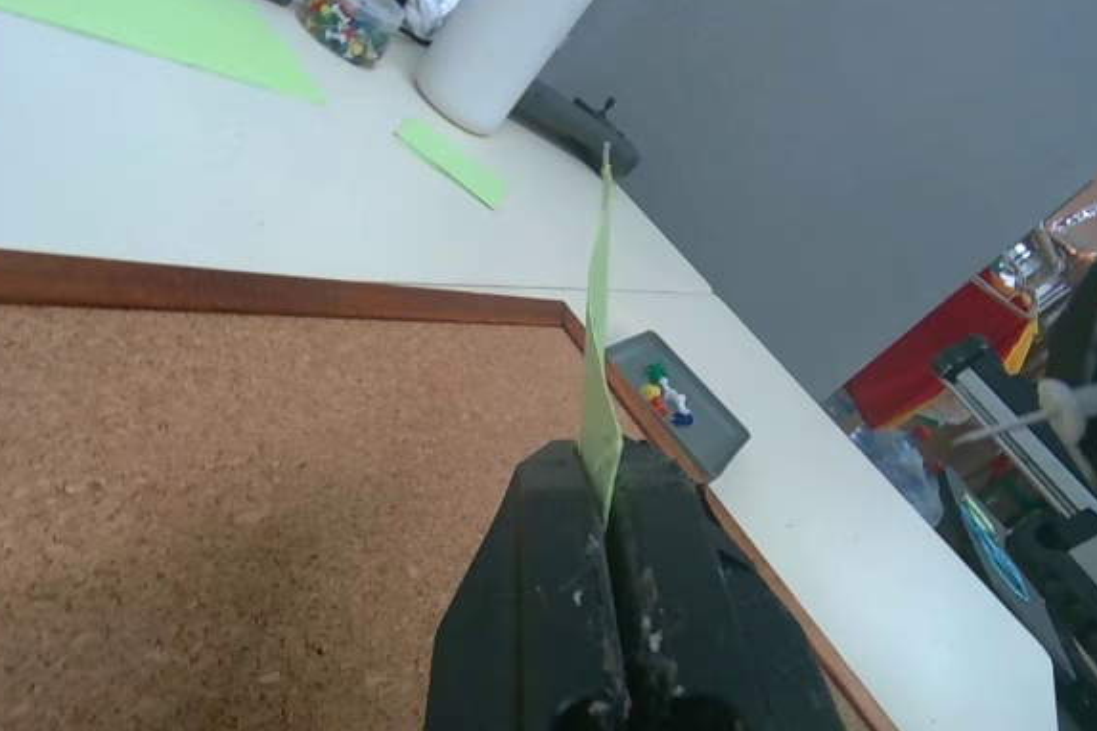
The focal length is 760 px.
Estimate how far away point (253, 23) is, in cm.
44.4
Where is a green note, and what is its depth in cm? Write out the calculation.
Pixel: (416, 134)
Edges: (402, 122), (502, 199)
Apparent span = √((502 − 402)² + (199 − 122)²) = 126 px
Actual span ≈ 8.1 cm
Distance = focal length × actual span ÷ apparent span = 760 × 8.1 ÷ 126 = 48.9 cm
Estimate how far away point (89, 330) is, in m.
0.189
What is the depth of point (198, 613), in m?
0.157
